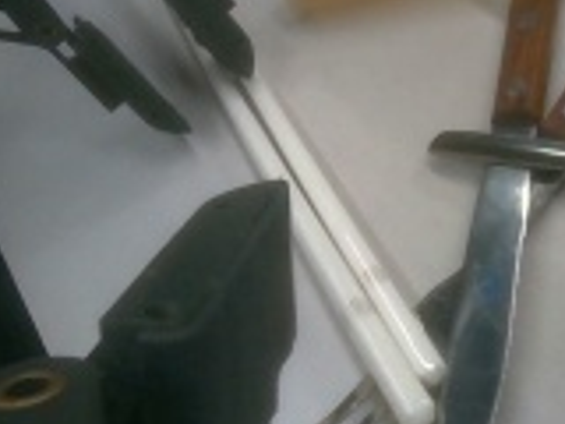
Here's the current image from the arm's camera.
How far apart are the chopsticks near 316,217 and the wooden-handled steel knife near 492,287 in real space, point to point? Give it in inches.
2.3 inches.

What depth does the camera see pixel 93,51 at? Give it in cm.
22.9 centimeters.

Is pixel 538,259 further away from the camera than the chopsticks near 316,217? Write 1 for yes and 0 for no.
0

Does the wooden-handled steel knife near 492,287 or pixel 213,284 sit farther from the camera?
The wooden-handled steel knife near 492,287.

